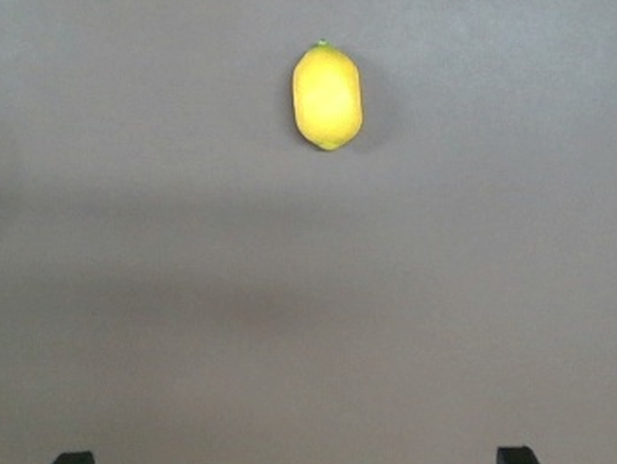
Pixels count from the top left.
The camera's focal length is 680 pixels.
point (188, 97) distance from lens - 62.5 centimetres
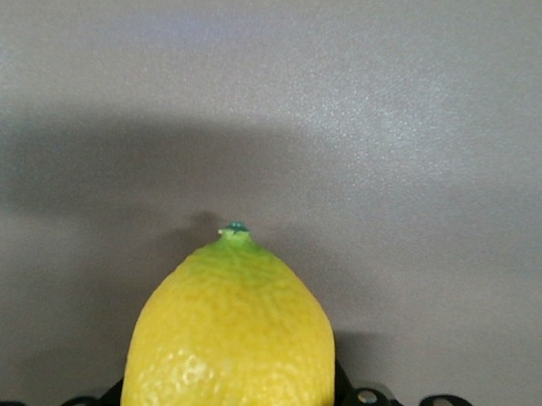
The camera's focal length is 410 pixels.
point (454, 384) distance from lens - 15.6 centimetres
